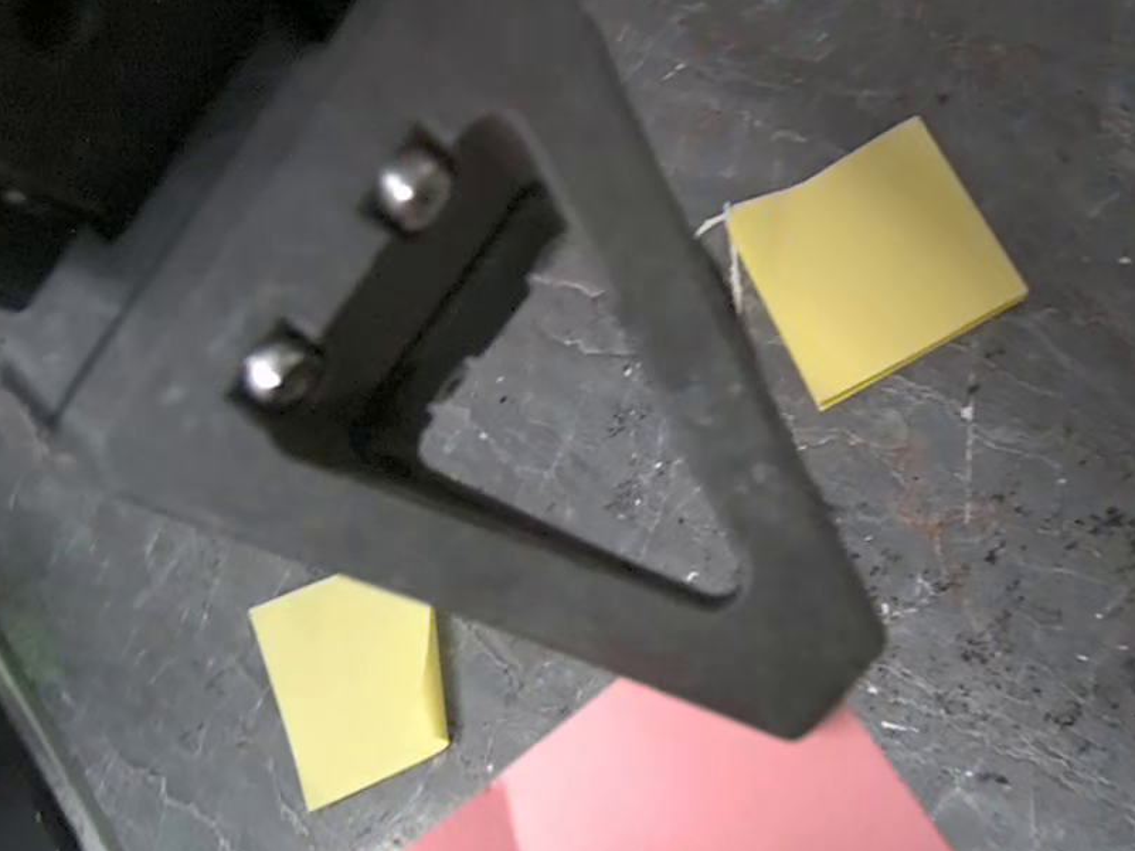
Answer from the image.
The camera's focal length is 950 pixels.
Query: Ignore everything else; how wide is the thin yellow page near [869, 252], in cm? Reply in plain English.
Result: Somewhere near 7.9 cm.
